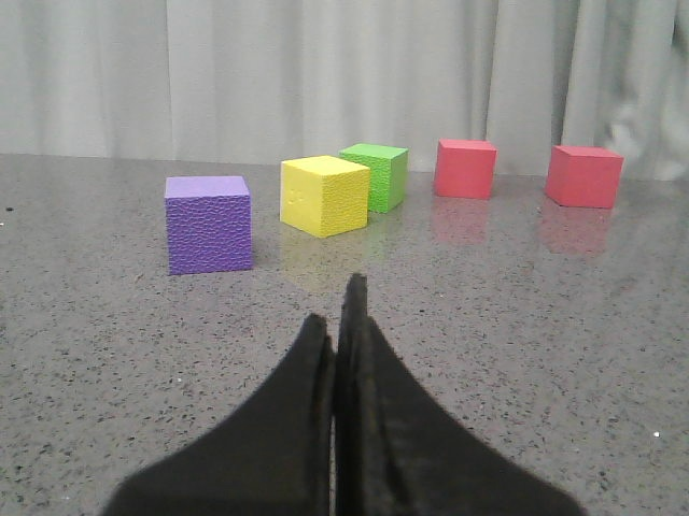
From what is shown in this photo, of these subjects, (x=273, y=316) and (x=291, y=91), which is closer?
(x=273, y=316)

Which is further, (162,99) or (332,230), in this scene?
(162,99)

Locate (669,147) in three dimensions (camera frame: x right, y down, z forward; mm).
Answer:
(468, -125, 769)

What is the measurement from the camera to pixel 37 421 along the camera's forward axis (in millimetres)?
242

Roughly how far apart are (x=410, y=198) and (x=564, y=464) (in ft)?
1.373

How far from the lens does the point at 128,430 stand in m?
0.239

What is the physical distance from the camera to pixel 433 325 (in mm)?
340

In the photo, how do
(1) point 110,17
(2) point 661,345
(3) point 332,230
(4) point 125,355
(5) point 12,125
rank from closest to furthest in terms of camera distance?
(4) point 125,355, (2) point 661,345, (3) point 332,230, (1) point 110,17, (5) point 12,125

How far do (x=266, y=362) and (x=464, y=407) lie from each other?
0.108m

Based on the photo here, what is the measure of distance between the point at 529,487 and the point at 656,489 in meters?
0.208

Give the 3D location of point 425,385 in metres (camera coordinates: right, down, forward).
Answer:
(0.042, 0.080, 0.280)

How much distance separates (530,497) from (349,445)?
0.036 meters

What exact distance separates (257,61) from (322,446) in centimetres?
69.6

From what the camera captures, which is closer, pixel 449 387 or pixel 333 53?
pixel 449 387

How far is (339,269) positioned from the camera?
0.418m

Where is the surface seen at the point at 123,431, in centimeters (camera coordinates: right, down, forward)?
(-10.0, 8.9, 23.9)

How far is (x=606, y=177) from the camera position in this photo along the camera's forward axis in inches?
23.83

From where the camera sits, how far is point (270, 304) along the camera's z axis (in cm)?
35.7

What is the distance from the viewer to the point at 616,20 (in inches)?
28.35

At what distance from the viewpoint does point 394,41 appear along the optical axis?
70.5 centimetres

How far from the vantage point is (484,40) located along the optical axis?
0.715 m

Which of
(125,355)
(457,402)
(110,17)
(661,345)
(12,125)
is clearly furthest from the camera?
(12,125)

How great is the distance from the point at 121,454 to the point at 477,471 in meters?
0.207
